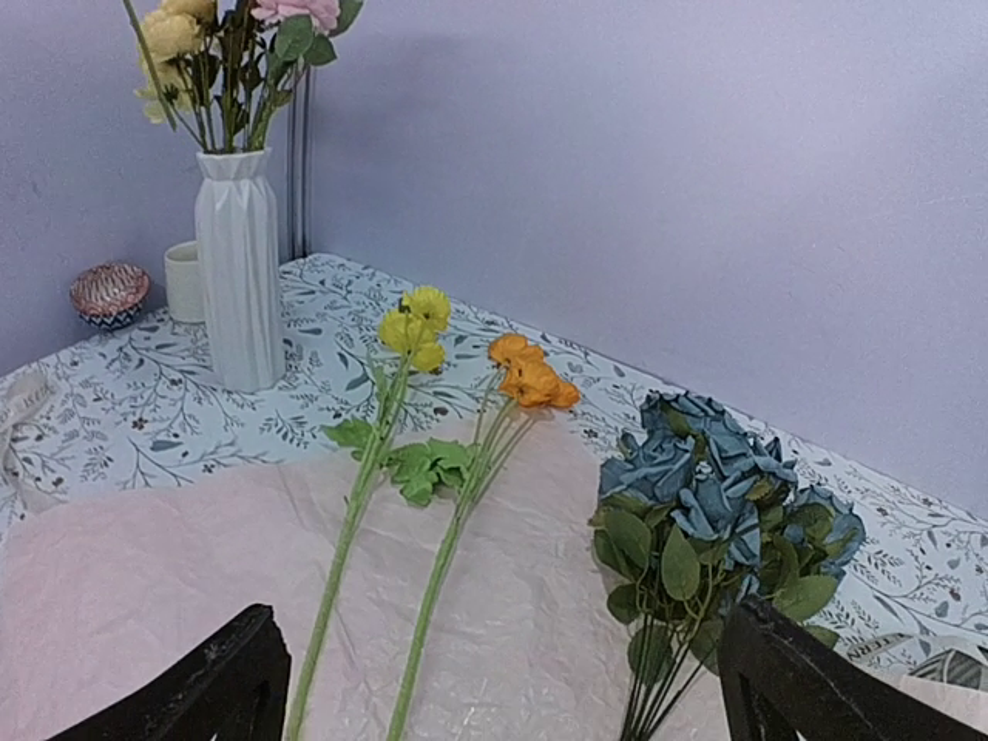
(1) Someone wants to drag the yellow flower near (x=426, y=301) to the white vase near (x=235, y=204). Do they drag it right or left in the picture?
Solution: left
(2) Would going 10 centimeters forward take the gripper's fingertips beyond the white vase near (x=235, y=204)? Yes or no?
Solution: no
